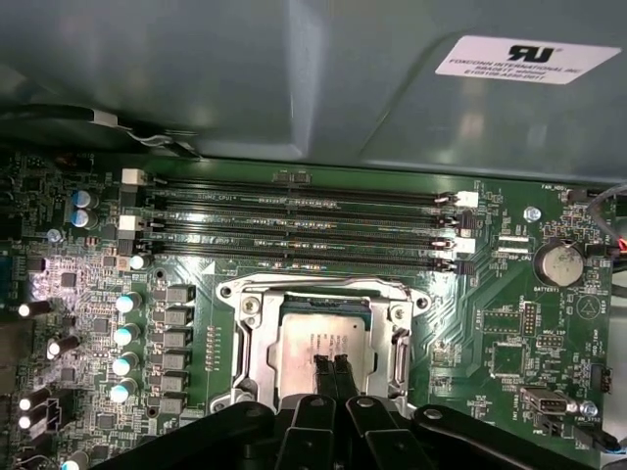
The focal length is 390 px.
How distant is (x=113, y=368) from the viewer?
0.18 metres

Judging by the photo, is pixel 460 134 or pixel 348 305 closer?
pixel 460 134

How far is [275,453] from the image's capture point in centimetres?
10.1

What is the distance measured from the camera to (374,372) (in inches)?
7.20

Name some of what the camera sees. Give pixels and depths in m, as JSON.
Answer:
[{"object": "green motherboard", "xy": [509, 324], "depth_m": 0.192}, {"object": "round coin battery", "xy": [557, 262], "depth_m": 0.187}]

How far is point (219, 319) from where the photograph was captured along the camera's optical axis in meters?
0.19

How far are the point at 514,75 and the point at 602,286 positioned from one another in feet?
0.53

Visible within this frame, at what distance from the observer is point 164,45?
3.56 inches

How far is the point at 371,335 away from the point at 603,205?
0.13 meters

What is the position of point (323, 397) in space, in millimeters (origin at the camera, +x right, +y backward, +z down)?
(4, -120, 48)

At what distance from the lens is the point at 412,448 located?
0.09 m

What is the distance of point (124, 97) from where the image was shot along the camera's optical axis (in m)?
0.13

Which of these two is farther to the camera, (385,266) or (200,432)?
(385,266)

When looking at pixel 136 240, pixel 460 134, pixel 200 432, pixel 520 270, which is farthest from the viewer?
pixel 520 270

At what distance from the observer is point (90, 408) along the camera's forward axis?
0.611 ft

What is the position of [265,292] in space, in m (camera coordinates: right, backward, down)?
(-0.021, -0.183, 0.024)

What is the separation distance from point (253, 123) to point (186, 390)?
12.9 cm

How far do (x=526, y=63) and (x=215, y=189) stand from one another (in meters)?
0.14
